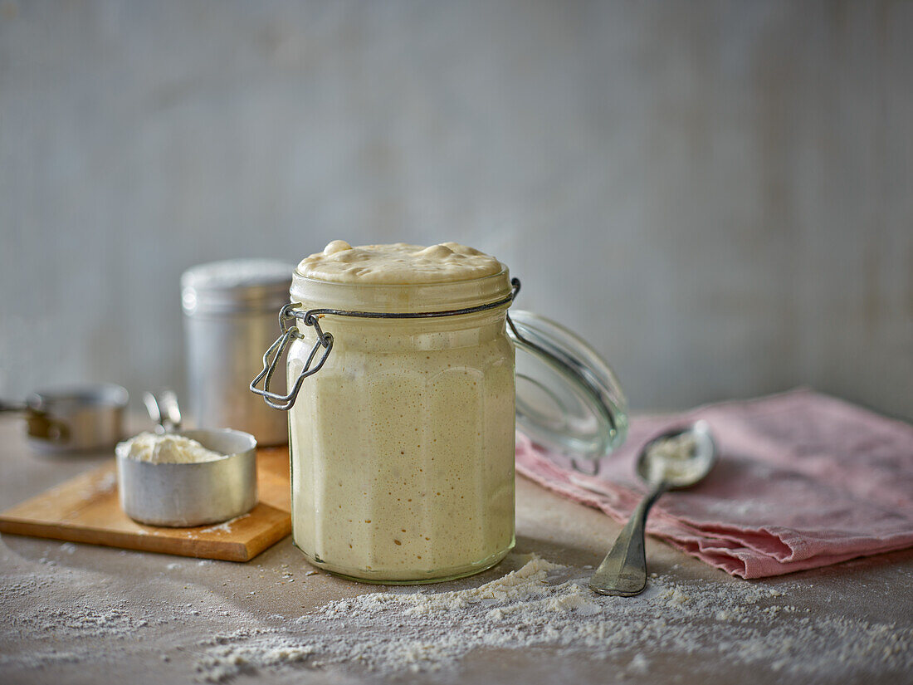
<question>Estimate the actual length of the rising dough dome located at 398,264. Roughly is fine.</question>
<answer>9 cm.</answer>
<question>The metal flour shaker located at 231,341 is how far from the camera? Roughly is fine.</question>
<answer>75 cm.</answer>
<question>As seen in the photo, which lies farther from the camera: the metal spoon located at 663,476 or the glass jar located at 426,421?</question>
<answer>The metal spoon.</answer>
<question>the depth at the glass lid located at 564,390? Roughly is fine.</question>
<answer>73 cm.</answer>
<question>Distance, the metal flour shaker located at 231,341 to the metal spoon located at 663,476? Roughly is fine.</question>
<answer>23 cm.</answer>
